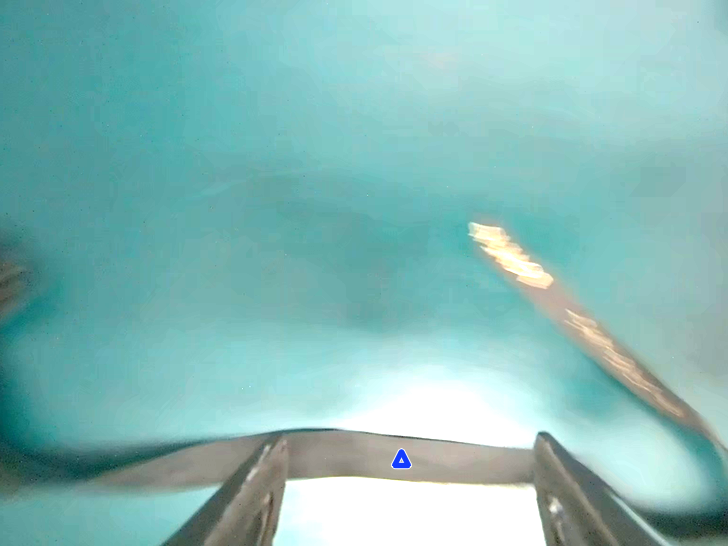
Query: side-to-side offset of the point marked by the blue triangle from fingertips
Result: 0.3 cm left.
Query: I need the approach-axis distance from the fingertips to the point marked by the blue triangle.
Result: Approximately 7.1 cm.
